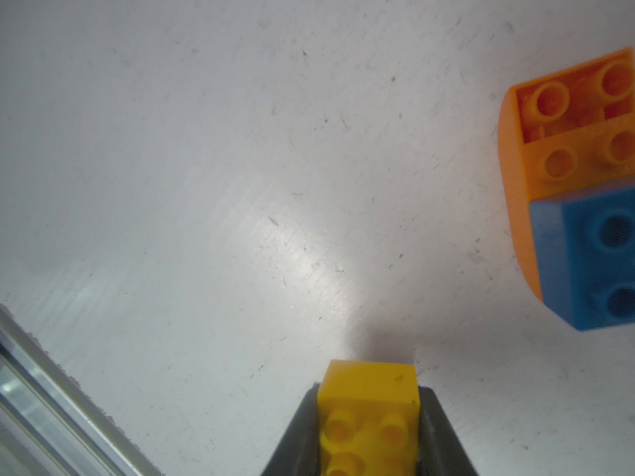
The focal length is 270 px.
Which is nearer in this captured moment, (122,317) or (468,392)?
(468,392)

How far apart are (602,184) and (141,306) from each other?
0.606 feet

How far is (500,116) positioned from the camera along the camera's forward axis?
8.0cm

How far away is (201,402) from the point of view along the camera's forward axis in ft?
0.465

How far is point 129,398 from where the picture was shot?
155 millimetres

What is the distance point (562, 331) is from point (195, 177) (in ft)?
0.517

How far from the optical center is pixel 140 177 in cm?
12.9

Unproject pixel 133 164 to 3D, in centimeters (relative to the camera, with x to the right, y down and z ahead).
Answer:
(-8.0, -3.0, 12.9)

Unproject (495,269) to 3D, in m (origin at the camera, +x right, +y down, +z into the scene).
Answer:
(0.067, 0.011, 0.093)

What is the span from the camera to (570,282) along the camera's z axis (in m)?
0.057

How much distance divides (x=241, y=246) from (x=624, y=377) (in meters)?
0.157

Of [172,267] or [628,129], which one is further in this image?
[172,267]

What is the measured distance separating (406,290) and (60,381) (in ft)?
0.649

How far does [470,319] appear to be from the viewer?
98mm

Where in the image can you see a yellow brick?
[367,415]

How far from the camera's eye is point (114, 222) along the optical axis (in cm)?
13.7

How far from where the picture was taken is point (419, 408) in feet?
0.235

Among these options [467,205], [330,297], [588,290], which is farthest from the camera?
[330,297]
